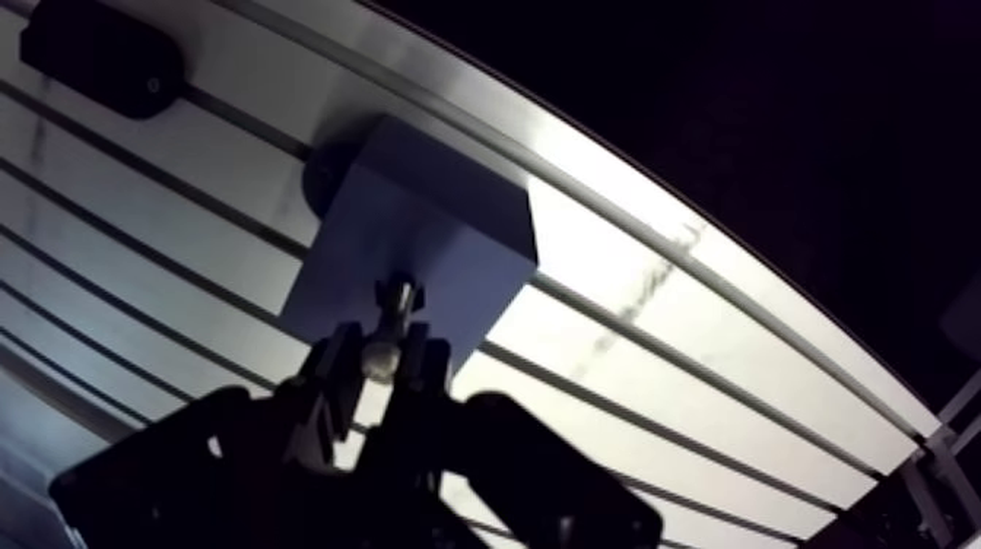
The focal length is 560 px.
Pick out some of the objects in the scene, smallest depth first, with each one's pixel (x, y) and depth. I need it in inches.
blue box: [409, 202], 7.3 in
black plastic part: [118, 62], 8.2 in

